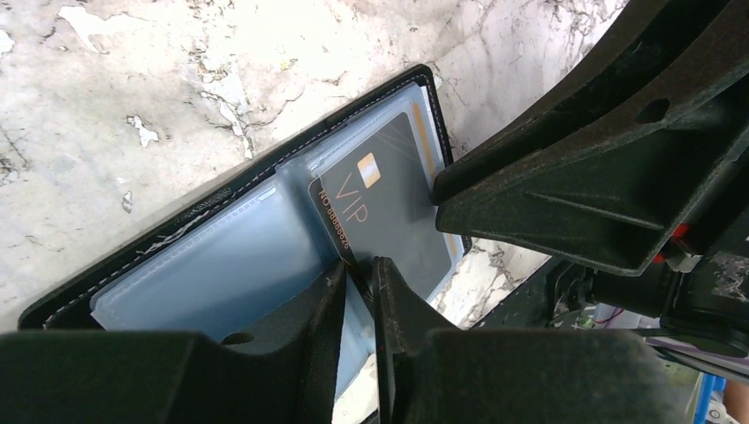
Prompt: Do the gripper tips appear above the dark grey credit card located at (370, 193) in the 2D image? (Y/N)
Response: N.

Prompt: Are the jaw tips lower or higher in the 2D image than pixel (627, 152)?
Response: In the 2D image, the jaw tips appear lower than pixel (627, 152).

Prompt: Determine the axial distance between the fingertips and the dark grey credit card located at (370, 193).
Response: Estimated 0.8 in.

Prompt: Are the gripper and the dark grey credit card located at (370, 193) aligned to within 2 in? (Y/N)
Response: Y

